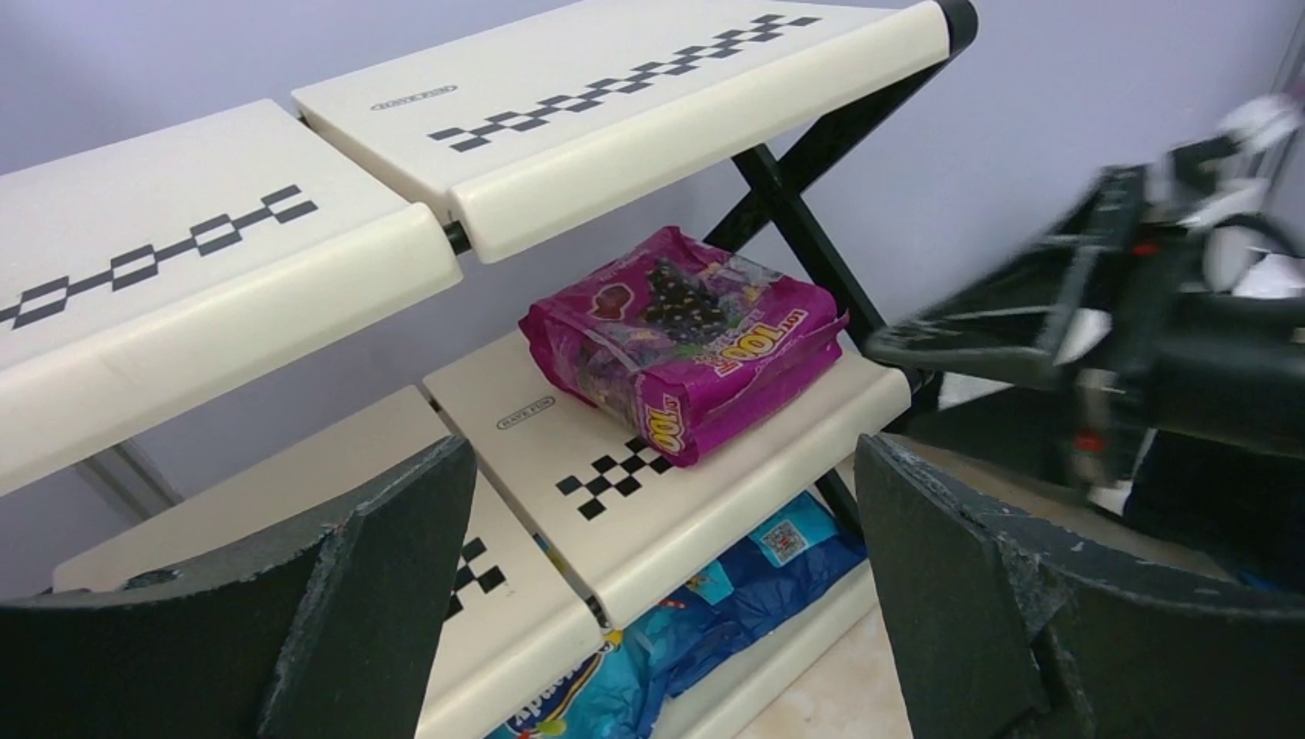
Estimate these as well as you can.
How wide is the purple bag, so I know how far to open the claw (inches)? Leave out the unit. 5.8
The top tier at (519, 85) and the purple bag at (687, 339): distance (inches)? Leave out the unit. 6.3
